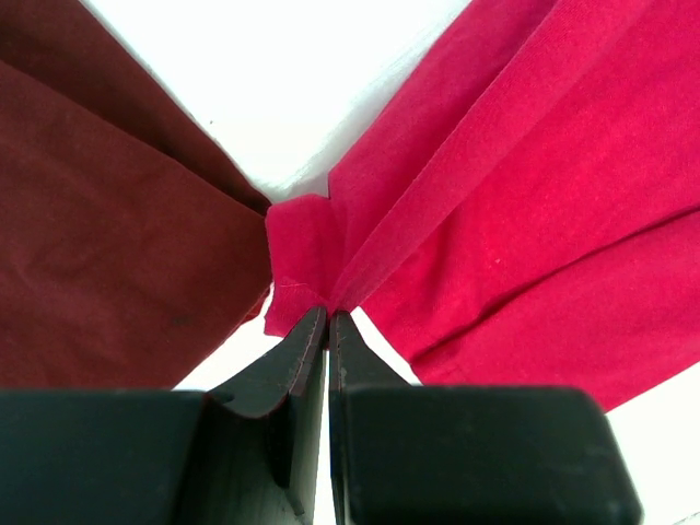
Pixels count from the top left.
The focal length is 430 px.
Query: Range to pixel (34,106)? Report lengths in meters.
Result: 0.160 meters or so.
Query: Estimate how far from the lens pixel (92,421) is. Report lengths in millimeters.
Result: About 32 millimeters from the camera.
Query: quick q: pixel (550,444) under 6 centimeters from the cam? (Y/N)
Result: Y.
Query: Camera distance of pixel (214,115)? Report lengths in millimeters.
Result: It's roughly 206 millimeters from the lens.
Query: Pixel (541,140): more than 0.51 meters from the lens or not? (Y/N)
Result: N.
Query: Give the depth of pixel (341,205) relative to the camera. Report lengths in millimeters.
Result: That's 194 millimeters.
